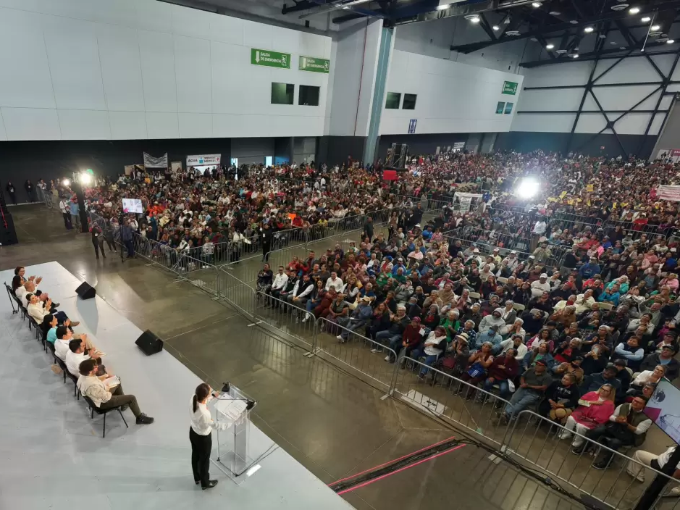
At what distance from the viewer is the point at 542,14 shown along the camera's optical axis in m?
30.1

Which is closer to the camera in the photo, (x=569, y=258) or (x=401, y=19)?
(x=569, y=258)

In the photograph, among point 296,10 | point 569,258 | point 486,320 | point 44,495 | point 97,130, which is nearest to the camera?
point 44,495

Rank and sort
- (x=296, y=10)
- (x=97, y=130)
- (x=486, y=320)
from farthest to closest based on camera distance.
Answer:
(x=296, y=10) > (x=97, y=130) > (x=486, y=320)

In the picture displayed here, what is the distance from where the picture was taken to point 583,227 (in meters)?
15.2

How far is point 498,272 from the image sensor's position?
1016 centimetres

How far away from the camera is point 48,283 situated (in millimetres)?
9410

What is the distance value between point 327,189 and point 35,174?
1523 centimetres

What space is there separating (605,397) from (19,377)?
944cm

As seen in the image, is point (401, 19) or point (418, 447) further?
point (401, 19)

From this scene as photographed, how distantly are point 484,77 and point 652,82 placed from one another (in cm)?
1462

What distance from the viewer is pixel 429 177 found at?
24072mm

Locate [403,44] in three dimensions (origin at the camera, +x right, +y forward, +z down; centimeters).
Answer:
(538, 3010, -1800)

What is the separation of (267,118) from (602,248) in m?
20.6

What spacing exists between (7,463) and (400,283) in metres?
7.71

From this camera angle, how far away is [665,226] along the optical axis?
13315mm

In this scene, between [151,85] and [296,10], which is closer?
[151,85]

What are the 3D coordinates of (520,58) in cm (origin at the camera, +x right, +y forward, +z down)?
(2052, 4009, -2240)

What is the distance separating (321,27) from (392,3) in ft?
17.6

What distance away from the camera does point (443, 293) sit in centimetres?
842

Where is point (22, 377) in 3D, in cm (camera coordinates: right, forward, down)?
(-542, 600, 208)

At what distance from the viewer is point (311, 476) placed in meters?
4.77

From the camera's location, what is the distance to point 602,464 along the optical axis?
208 inches
